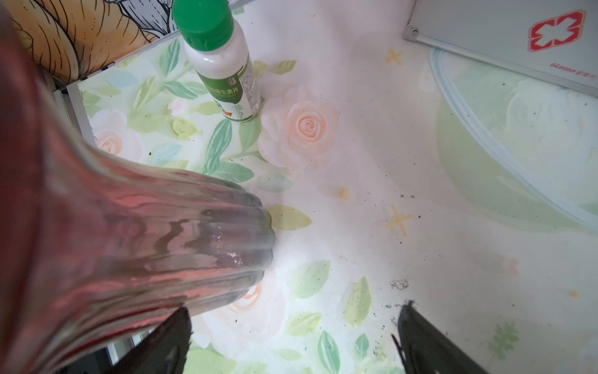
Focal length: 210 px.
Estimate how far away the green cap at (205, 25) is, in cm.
14.7
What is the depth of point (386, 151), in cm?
23.3
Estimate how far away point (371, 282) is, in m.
0.21
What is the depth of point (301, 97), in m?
0.25
